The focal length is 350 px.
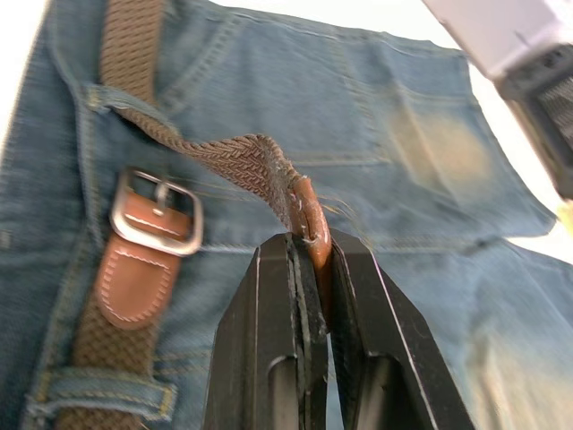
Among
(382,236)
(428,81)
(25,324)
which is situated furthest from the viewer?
(428,81)

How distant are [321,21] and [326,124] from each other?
132mm

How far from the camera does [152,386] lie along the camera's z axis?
0.142 m

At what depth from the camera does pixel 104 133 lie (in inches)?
7.07

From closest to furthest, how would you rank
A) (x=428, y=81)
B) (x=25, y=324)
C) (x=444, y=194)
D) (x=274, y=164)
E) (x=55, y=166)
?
(x=274, y=164)
(x=25, y=324)
(x=55, y=166)
(x=444, y=194)
(x=428, y=81)

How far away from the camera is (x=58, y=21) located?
197 mm

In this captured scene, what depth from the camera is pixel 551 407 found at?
28.7 cm

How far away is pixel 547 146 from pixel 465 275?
34.3cm

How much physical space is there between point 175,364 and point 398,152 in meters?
0.269

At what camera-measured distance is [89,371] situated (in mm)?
132

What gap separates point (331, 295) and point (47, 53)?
209mm

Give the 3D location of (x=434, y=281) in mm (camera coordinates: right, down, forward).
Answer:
(115, 54, 272)

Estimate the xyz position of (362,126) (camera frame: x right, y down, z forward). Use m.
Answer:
(0.070, -0.080, 0.329)

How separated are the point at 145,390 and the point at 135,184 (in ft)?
0.300

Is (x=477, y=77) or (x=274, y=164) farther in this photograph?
(x=477, y=77)

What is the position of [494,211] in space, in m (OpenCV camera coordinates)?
(0.206, 0.000, 0.346)

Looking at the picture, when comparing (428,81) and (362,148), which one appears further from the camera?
(428,81)

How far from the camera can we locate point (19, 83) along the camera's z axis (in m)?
0.179

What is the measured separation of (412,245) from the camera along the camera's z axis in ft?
0.890

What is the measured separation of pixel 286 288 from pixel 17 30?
0.744 ft

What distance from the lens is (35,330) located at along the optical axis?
0.458 ft

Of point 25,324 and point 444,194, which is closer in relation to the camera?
point 25,324

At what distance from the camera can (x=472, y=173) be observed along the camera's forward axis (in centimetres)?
38.4
